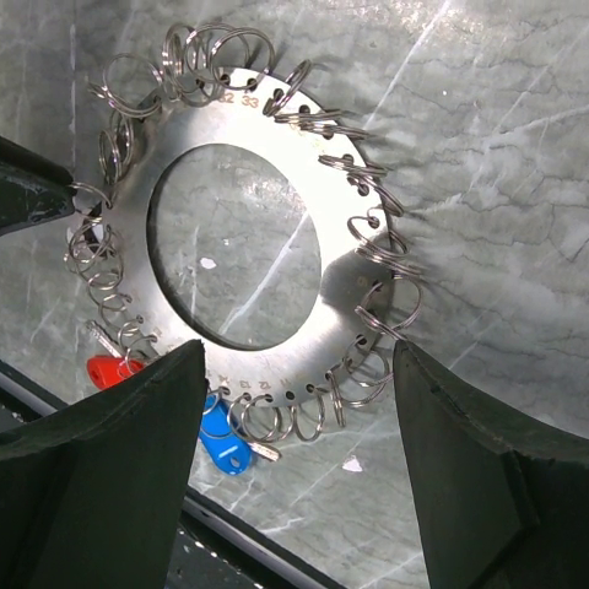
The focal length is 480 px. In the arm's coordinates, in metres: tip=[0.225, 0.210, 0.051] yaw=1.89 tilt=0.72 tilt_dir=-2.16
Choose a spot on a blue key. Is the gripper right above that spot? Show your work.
Blue key: pixel (220, 438)
Where the gripper would land: (352, 311)
Gap right in the picture ≈ -0.064 m
Gap up in the picture ≈ -0.076 m
Picture right, in the arm's axes = (cos(yaw), sin(yaw)) = (cos(1.89), sin(1.89)) = (-0.314, 0.949)
Picture up, in the arm's axes = (-sin(yaw), cos(yaw)) = (-0.949, -0.314)
Move = gap right * picture right + gap up * picture up = -0.064 * (-0.314, 0.949) + (-0.076) * (-0.949, -0.314) = (0.092, -0.037) m
Target = tip + move = (0.225, 0.210) + (0.092, -0.037) = (0.317, 0.173) m
Length of the move = sqrt(0.092^2 + (-0.037)^2) = 0.099 m
Lined up (within 0.02 m)? 0.099 >= 0.02, so no
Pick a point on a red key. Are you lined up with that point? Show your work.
Red key: pixel (109, 371)
Where the gripper would land: (352, 311)
Gap right in the picture ≈ -0.140 m
Gap up in the picture ≈ -0.059 m
Picture right, in the arm's axes = (cos(yaw), sin(yaw)) = (cos(1.89), sin(1.89)) = (-0.314, 0.949)
Picture up, in the arm's axes = (-sin(yaw), cos(yaw)) = (-0.949, -0.314)
Move = gap right * picture right + gap up * picture up = -0.140 * (-0.314, 0.949) + (-0.059) * (-0.949, -0.314) = (0.100, -0.114) m
Target = tip + move = (0.225, 0.210) + (0.100, -0.114) = (0.325, 0.096) m
Length of the move = sqrt(0.100^2 + (-0.114)^2) = 0.152 m
Lined up (within 0.02 m)? 0.152 >= 0.02, so no
